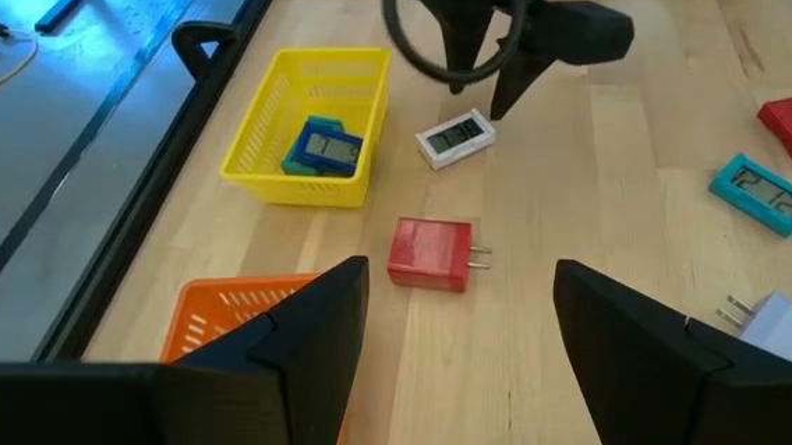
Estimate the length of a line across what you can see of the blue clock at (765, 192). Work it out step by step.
True span ≈ 3.7 cm
Edges: (751, 217), (776, 175)
Span in pixels = √((776 - 751)² + (217 - 175)²) = 49 px
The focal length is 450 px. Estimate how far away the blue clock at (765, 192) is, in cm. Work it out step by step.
Depth = focal length · true span / span in pixels = 450 · 3.7 / 49 = 34.0 cm
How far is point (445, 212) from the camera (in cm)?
37.1
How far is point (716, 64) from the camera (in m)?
0.43
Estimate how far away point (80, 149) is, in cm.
171.2
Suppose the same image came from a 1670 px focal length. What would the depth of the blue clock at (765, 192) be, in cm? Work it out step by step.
Depth = focal length · true span / span in pixels = 1670 · 3.7 / 49 = 126.1 cm
